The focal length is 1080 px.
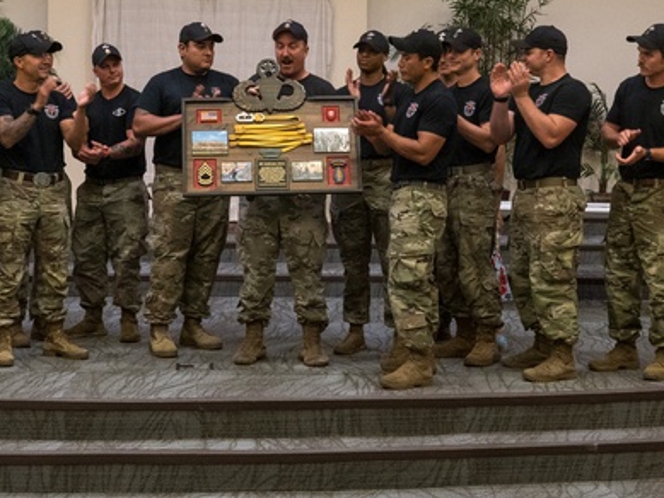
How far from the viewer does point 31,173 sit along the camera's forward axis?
17.7 ft

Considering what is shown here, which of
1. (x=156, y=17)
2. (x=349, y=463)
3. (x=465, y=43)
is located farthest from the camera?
(x=156, y=17)

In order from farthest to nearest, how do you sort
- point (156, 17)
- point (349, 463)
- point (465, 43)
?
point (156, 17)
point (465, 43)
point (349, 463)

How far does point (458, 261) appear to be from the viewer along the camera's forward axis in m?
5.65

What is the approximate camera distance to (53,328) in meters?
5.58

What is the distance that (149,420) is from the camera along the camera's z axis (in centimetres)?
464

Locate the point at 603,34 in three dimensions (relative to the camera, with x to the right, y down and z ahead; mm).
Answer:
(2494, -1987, 10006)

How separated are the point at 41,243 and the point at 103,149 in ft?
2.04

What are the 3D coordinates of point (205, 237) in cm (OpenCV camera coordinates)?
(-67, -6, 567)

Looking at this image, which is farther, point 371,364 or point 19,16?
point 19,16

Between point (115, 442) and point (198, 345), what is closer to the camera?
point (115, 442)

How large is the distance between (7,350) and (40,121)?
3.80 ft

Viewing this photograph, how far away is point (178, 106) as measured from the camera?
5667 mm

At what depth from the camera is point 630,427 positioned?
5.00 meters

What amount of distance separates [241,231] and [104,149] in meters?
0.89

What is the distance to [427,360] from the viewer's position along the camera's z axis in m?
5.10

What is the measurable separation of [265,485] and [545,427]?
130 cm

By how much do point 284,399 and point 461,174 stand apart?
1539mm

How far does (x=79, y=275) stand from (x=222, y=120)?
1.39 m

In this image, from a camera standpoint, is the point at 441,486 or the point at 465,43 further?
the point at 465,43

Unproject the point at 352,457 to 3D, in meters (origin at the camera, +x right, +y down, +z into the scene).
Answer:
(0.08, 0.84, 4.46)

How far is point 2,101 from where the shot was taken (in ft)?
17.5

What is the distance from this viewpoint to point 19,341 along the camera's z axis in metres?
5.83
